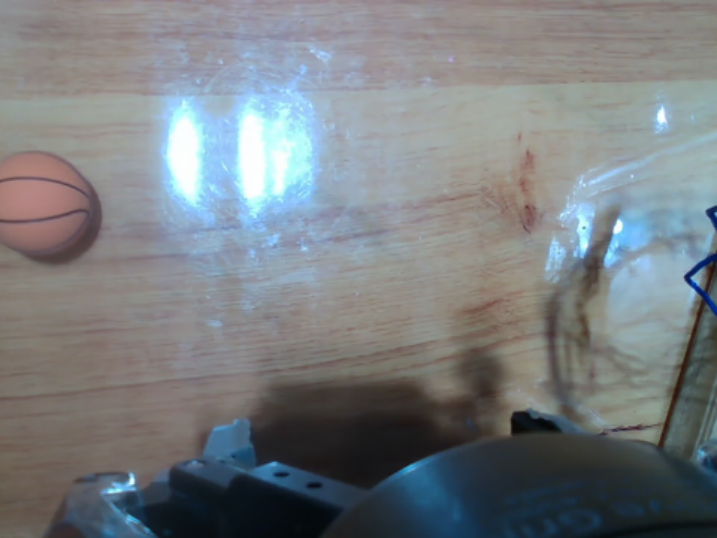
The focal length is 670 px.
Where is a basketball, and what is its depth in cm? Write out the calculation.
Location: (36, 193)
Opposite edges: (37, 151), (37, 254)
Apparent size = 254 − 151 = 103 px
Real size ≈ 5.7 cm
Distance = focal length × real size ÷ apparent size = 670 × 5.7 ÷ 103 = 37.1 cm
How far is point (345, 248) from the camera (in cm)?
42.6
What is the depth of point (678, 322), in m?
0.427
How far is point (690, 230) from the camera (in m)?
0.425
